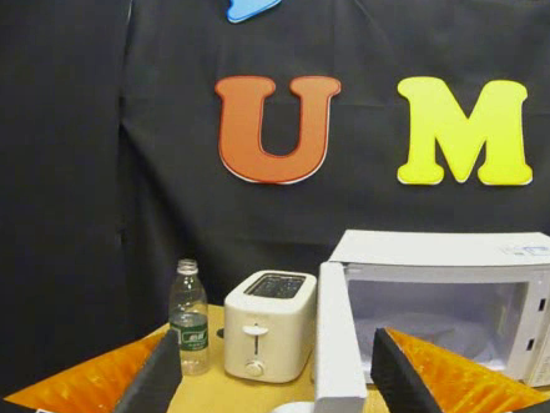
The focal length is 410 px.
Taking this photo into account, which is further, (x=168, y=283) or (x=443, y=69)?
(x=168, y=283)

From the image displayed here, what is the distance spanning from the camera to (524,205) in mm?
799

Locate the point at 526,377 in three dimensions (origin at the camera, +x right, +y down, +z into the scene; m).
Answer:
(0.353, 0.294, 0.441)

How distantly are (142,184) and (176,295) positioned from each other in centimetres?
48.5

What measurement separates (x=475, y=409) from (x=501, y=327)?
0.542m

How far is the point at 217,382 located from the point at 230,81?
29.28 inches

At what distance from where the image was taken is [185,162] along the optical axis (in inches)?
36.19

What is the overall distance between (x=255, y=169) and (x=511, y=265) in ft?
2.040

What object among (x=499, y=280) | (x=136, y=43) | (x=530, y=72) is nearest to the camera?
(x=499, y=280)

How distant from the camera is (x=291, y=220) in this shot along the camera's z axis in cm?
92.1

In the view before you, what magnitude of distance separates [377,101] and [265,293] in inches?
22.43

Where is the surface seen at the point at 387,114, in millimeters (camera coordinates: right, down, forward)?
(259, -237, 867)

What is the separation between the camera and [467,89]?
82.1cm

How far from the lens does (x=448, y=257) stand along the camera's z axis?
0.508 m

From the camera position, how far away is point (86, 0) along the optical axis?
751 millimetres

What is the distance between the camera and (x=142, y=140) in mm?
904

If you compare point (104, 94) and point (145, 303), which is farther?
point (145, 303)

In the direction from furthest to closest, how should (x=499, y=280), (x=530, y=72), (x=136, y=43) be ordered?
(x=136, y=43) → (x=530, y=72) → (x=499, y=280)

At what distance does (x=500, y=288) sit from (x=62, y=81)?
0.967m

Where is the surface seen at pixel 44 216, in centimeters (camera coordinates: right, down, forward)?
(-50.0, 3.9, 76.5)

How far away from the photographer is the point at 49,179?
0.766 meters

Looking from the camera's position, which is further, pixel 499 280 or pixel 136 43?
pixel 136 43

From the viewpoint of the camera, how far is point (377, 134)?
2.868ft
